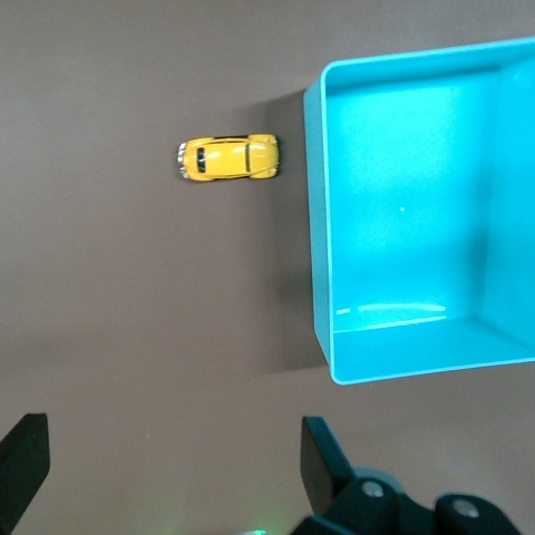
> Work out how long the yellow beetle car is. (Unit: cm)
10.9 centimeters
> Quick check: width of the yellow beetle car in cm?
4.3 centimeters
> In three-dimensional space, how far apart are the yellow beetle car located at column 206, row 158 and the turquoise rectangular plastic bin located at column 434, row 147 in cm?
26.6 centimeters
